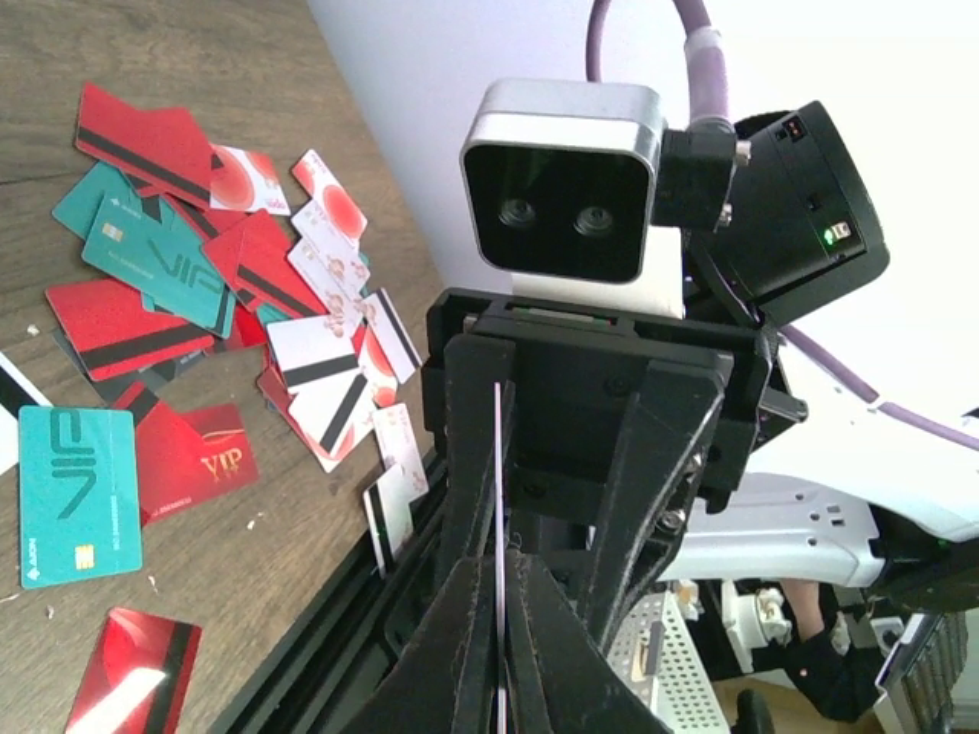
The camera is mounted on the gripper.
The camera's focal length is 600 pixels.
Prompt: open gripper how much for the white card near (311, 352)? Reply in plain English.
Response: Looks like 50 millimetres.

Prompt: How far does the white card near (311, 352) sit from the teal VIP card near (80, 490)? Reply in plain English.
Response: ~196 millimetres

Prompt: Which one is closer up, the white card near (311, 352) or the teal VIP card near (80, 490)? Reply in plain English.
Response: It looks like the teal VIP card is nearer.

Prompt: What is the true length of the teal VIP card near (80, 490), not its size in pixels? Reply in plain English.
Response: Probably 85 millimetres.

